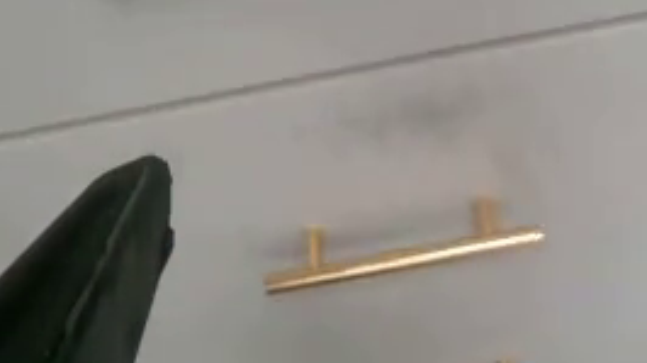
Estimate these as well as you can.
Q: If I'm looking through this camera, how far away is the spot at pixel (273, 159)?
Options: 81 centimeters | 38 centimeters
A: 38 centimeters
Q: Say the depth of the spot at pixel (40, 147).
Options: 12 centimeters | 37 centimeters | 7 centimeters | 21 centimeters
A: 37 centimeters
Q: Give the 3D distance separating the spot at pixel (458, 101) and the spot at pixel (283, 288).
Options: 15 centimeters | 9 centimeters | 27 centimeters
A: 15 centimeters
Q: How far is the spot at pixel (589, 303) from the spot at pixel (451, 103)?
Options: 167 centimeters | 45 centimeters | 23 centimeters | 87 centimeters
A: 23 centimeters
Q: depth of the spot at pixel (589, 303)
Options: 88 centimeters | 51 centimeters | 257 centimeters | 150 centimeters
A: 51 centimeters
Q: What distance is the spot at pixel (283, 288) from the camera at?
Options: 30 centimeters | 66 centimeters | 20 centimeters | 44 centimeters
A: 44 centimeters
Q: From the spot at pixel (273, 159), how far is the spot at pixel (40, 147)?
Options: 4 centimeters | 7 centimeters | 10 centimeters
A: 10 centimeters
